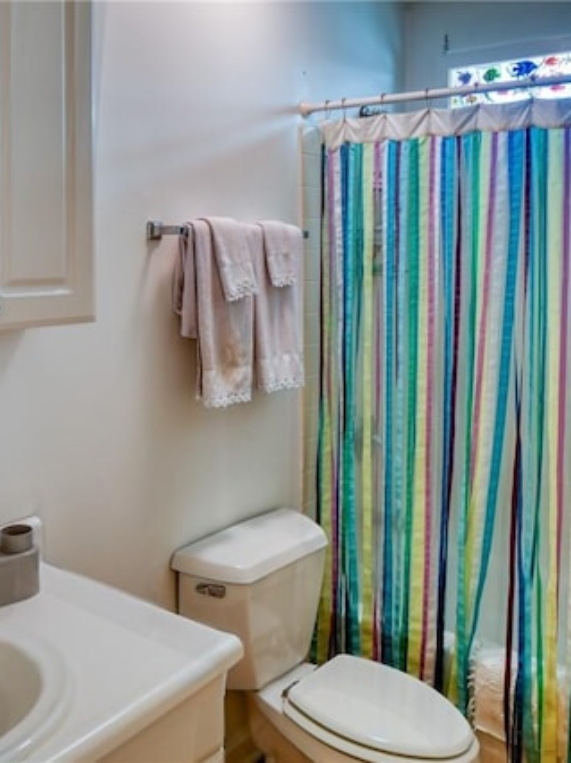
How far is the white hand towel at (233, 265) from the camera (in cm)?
182.8
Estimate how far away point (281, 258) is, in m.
1.980
